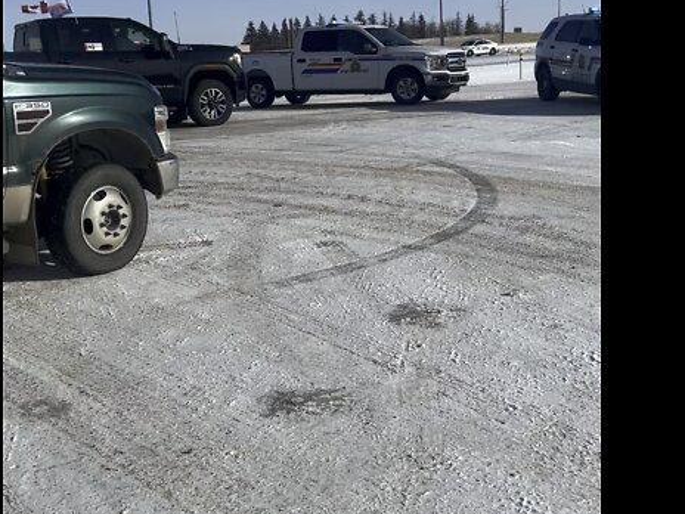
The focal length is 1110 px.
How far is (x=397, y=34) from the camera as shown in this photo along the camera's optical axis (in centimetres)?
2264

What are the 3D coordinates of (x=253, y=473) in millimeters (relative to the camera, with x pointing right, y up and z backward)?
(-301, -728, -3770)

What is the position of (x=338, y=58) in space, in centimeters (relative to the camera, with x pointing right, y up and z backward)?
(-7, 399, -2224)

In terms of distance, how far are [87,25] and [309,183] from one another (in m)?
7.52

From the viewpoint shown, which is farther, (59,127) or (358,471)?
(59,127)

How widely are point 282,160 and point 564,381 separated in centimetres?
864

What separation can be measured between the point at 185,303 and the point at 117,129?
4.34 feet

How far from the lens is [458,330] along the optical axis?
18.3ft

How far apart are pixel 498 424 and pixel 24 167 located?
10.4 ft

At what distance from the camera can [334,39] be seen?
22.3 m

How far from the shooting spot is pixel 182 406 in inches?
175

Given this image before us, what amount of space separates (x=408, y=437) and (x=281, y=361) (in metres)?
1.12

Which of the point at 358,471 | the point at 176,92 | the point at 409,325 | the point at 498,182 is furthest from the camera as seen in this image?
the point at 176,92

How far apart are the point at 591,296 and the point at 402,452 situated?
268 cm

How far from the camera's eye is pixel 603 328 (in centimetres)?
124

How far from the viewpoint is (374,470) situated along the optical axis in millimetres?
3769

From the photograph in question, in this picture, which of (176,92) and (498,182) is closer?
(498,182)

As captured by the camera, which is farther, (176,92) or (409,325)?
(176,92)

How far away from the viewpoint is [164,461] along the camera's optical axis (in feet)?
12.7

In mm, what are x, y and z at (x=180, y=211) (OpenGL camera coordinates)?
(-1361, 379, -9323)

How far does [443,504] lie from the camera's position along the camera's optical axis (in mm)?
3493

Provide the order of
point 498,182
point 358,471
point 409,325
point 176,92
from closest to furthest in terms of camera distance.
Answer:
1. point 358,471
2. point 409,325
3. point 498,182
4. point 176,92

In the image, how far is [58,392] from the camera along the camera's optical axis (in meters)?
4.64
